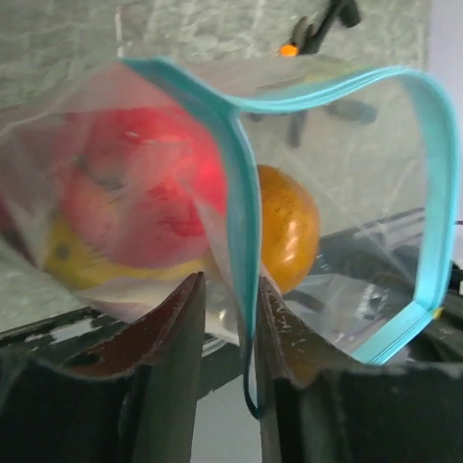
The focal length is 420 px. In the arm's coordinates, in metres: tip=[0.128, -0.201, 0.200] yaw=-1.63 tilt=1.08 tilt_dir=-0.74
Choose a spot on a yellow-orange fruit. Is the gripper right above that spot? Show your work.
Yellow-orange fruit: pixel (288, 203)
Spot straight below the gripper: (18, 233)
Gap right in the picture ≈ 0.046 m
Gap up in the picture ≈ 0.027 m
Picture right, in the arm's axes = (cos(yaw), sin(yaw)) = (cos(-1.63), sin(-1.63)) = (-0.059, -0.998)
Picture up, in the arm's axes = (-sin(yaw), cos(yaw)) = (0.998, -0.059)
Move = gap right × picture right + gap up × picture up = 0.046 × (-0.059, -0.998) + 0.027 × (0.998, -0.059) = (0.024, -0.048) m
New position = tip + move = (0.128, -0.201) + (0.024, -0.048) = (0.152, -0.249) m
Length of the move = √(0.024² + (-0.048)²) = 0.054 m
Lined up (within 0.02 m)? 0.054 ≥ 0.02, so no
